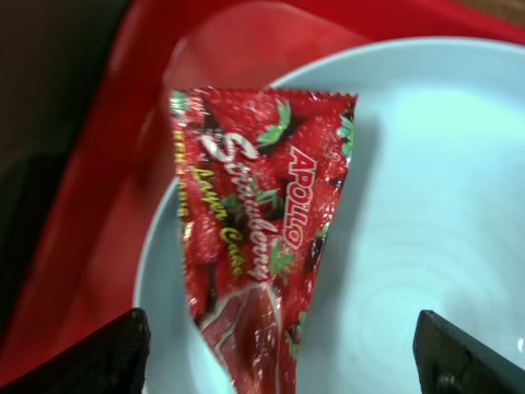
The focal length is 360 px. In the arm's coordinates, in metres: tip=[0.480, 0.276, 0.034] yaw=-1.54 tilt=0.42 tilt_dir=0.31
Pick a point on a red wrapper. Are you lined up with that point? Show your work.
Red wrapper: pixel (264, 141)
Where the gripper would land: (288, 303)
Gap right in the image ≈ -0.007 m
Gap up in the image ≈ 0.051 m
Image right, in the arm's axes = (cos(yaw), sin(yaw)) = (cos(-1.54), sin(-1.54)) = (0.031, -1.000)
Image up, in the arm's axes = (-sin(yaw), cos(yaw)) = (1.000, 0.031)
Move = gap right · image right + gap up · image up = -0.007 · (0.031, -1.000) + 0.051 · (1.000, 0.031) = (0.051, 0.009) m
New position = tip + move = (0.480, 0.276) + (0.051, 0.009) = (0.531, 0.285) m
Length of the move = √(0.051² + 0.009²) = 0.052 m
Lined up (within 0.02 m)? 0.052 ≥ 0.02, so no
